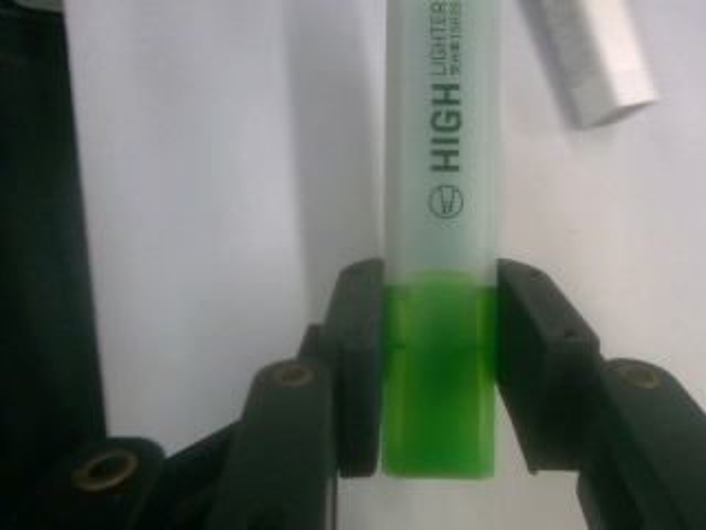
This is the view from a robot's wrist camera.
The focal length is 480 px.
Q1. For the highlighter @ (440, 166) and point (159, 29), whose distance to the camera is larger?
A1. point (159, 29)

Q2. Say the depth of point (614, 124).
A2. around 17.0 cm

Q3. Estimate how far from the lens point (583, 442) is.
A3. around 6.7 cm

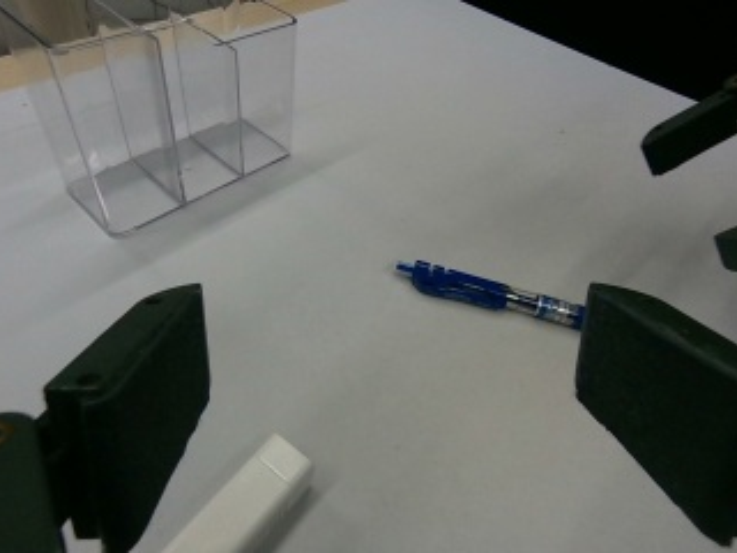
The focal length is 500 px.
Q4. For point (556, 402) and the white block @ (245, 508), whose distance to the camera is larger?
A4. point (556, 402)

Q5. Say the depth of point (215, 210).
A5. around 28.5 cm

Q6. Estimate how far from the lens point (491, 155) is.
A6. around 36.2 cm

